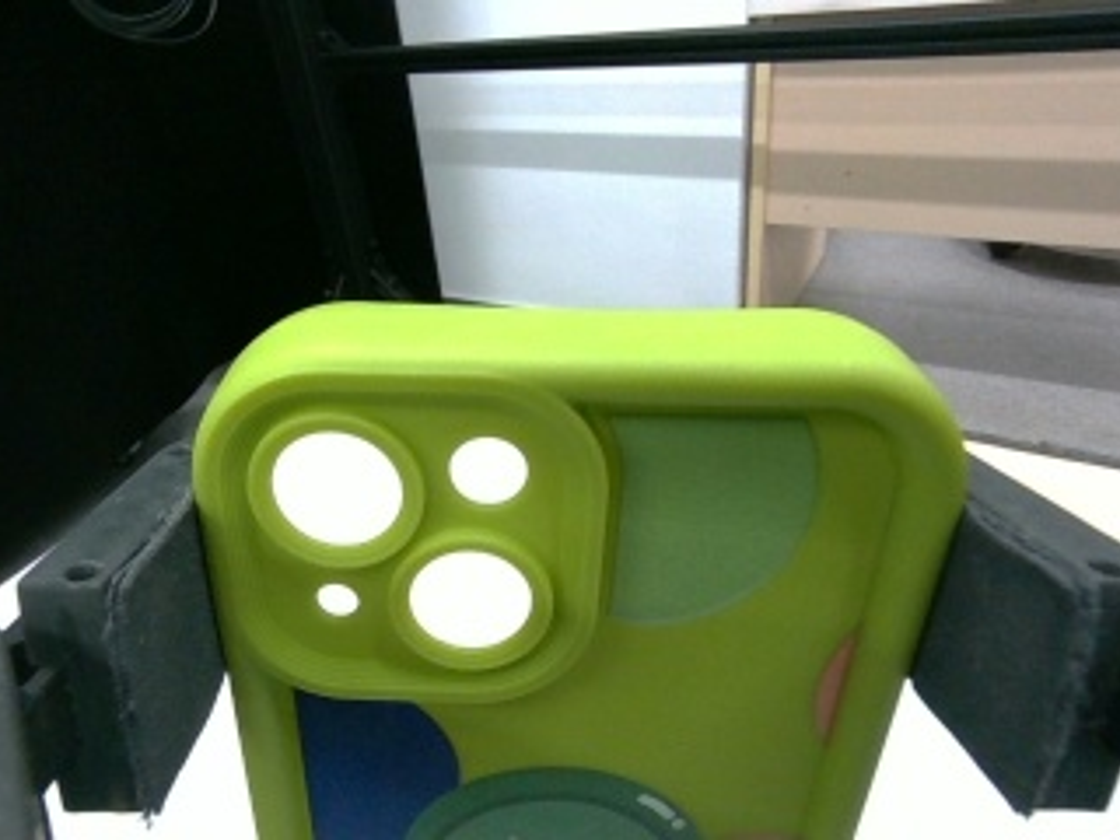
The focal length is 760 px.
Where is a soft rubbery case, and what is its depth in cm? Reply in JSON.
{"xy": [575, 523], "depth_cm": 7.6}
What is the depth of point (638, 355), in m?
0.072
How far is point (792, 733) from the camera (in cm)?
8.6
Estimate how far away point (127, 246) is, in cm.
134.6
